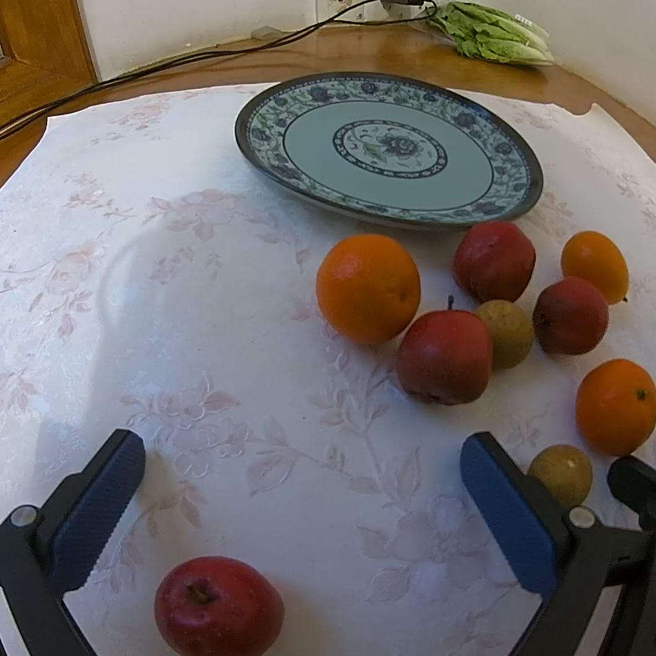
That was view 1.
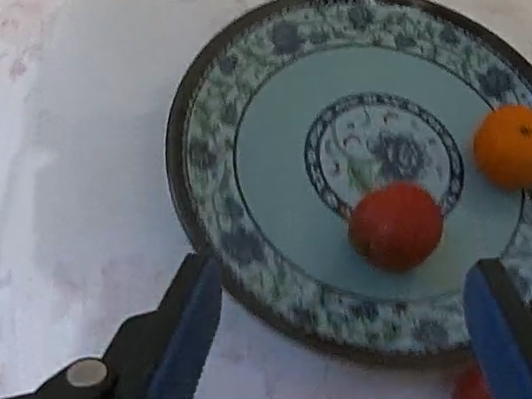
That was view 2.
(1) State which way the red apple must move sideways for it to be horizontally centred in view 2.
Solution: Left
